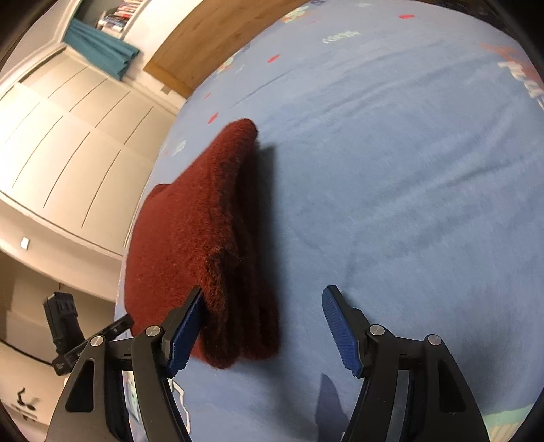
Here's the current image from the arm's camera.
Let me know the depth of the point at x=393, y=290. In cm, please. Number only.
Answer:
10.2
How far from the camera would you say the point at x=356, y=247 is? In cm, please. Number only.
Answer:
12.8
What's the range from the camera to the point at x=378, y=200? In cm, please. Number only.
Answer:
12.9
Estimate the true distance between the point at x=297, y=357 and the point at x=356, y=247. In cm, please. Number only.
Answer:
8.3
Check the photo: how much farther is the point at x=156, y=143 than the point at x=297, y=357? In cm, please. Number only.
Answer:
123.2
